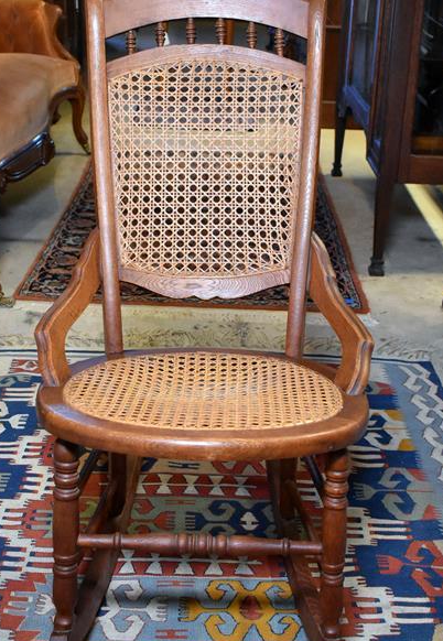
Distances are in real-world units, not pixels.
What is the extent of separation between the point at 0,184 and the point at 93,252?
1.76m

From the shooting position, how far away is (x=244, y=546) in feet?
6.14

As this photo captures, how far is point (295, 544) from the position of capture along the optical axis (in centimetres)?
189

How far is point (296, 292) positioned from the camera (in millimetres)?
2198

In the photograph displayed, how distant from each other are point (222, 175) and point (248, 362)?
438mm

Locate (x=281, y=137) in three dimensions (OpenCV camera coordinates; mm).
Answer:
(131, -401, 2212)

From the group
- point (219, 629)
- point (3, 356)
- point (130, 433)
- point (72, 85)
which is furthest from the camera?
point (72, 85)

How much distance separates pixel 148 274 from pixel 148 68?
1.47 feet

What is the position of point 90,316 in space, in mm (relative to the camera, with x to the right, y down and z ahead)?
(-457, -14, 3534)

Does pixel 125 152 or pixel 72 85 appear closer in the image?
pixel 125 152

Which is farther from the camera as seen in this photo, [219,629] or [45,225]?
[45,225]

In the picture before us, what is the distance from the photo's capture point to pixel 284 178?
2.22 metres

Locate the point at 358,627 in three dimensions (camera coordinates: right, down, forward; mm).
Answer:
(282, 630, 2086)

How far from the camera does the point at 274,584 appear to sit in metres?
2.21

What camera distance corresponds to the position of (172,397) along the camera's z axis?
1.92m

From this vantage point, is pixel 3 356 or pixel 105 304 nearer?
pixel 105 304

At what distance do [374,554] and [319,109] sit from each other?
1.00 metres

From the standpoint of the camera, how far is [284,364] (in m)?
2.12

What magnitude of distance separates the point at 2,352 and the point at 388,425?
1253mm

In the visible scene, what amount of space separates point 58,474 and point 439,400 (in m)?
1.51

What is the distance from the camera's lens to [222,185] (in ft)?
7.41

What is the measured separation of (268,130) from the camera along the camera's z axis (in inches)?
87.0

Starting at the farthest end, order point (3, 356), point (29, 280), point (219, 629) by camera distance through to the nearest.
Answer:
point (29, 280), point (3, 356), point (219, 629)
